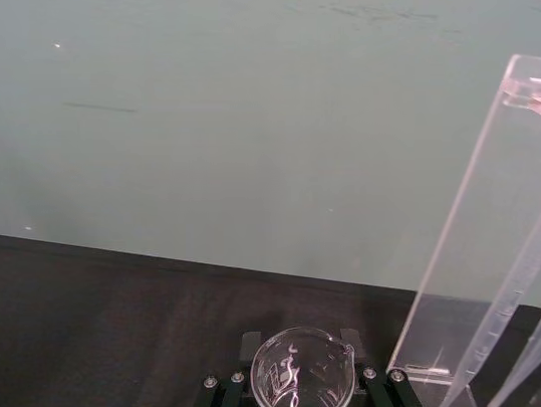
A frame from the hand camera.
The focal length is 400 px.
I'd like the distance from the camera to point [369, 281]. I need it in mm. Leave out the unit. 803
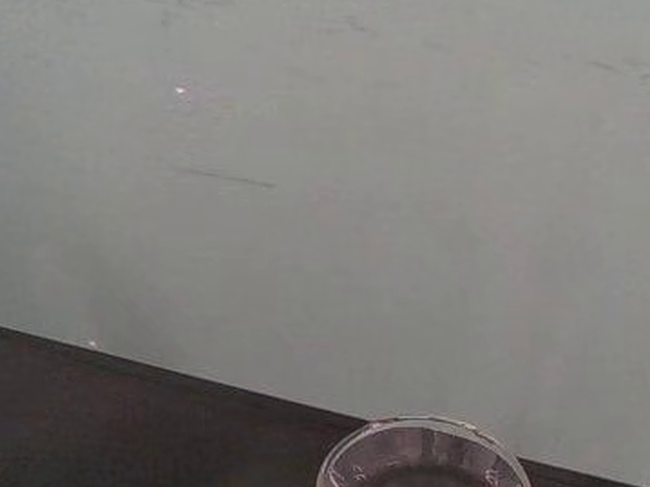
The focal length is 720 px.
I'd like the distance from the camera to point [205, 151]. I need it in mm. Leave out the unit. 788
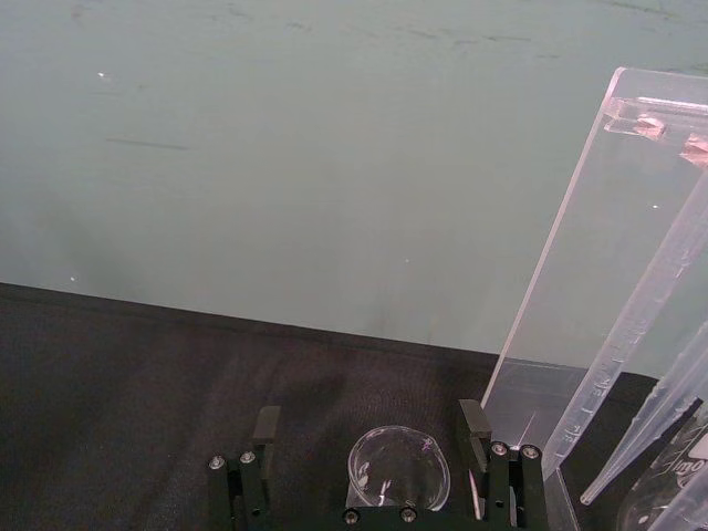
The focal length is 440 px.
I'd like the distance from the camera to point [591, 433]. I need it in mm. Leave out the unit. 254
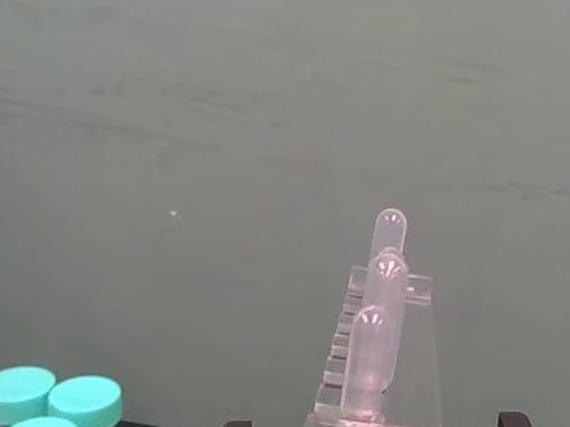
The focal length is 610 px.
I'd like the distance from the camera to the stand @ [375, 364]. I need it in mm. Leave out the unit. 195
